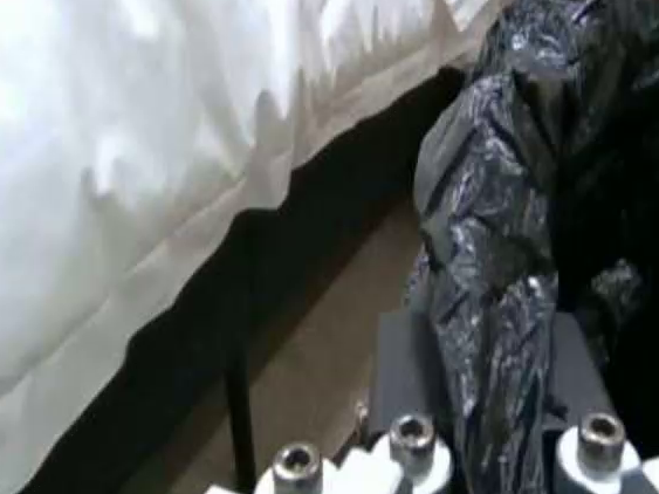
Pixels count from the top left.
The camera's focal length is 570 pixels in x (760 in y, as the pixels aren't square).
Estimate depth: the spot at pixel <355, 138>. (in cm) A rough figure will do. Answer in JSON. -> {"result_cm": 80}
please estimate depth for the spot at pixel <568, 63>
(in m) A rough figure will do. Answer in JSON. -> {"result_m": 0.12}
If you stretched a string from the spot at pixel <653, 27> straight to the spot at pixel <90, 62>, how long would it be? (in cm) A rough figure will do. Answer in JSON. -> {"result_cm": 29}
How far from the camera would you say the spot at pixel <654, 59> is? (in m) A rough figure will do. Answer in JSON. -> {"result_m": 0.14}
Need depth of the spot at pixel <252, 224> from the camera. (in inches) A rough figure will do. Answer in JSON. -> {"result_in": 24}
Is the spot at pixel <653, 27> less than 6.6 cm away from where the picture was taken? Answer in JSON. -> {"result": false}
